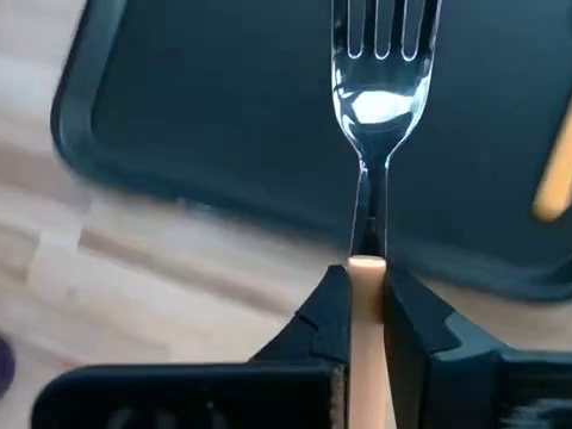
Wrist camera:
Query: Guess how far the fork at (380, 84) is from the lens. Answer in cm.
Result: 12 cm
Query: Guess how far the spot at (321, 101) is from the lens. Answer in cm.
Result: 30 cm
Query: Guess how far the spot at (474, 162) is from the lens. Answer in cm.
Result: 26 cm
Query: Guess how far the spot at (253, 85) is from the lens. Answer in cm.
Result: 32 cm
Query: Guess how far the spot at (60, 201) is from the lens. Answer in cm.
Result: 37 cm
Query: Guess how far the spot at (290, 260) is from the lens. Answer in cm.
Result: 29 cm
